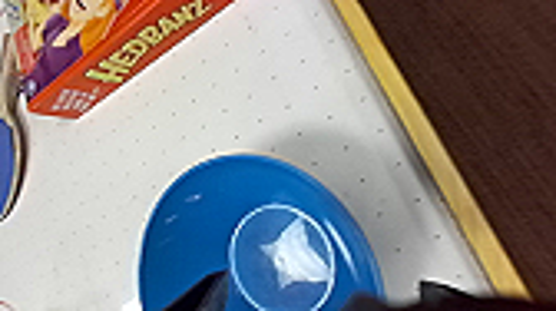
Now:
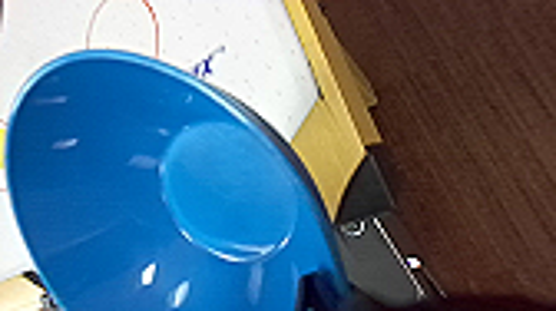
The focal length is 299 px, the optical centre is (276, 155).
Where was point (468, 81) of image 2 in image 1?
[513, 180]
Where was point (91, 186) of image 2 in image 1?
out of view
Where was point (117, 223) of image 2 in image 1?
out of view
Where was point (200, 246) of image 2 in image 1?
out of view
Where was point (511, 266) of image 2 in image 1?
out of view
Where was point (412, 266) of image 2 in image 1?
out of view
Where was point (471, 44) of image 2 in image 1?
[511, 143]
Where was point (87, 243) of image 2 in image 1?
out of view
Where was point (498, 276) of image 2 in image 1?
out of view
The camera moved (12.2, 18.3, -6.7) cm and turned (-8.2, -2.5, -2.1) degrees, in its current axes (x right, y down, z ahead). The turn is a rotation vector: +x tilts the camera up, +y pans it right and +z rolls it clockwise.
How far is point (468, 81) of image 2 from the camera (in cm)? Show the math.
Match in image 1: (513, 180)
Lens distortion: small
With the camera's turn undone = (513, 180) rotated by (8.2, 2.5, 2.1) degrees = (534, 146)
Shift in x = 534 - 468 = 66 px
Pixels from centre = 534 - 276 = 258 px
Depth = (focal length × move right - pixels from centre × move ahead) / shift = (299 × 12.2 - 258 × (-6.7)) / 66 = (3647.8 - (-1728.6)) / 66 = 5376.4 / 66 = 81.5 cm
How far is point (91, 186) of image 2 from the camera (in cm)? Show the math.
Match in image 1: out of view, so can't triangulate
Depth by eye ≈ 17.3 cm
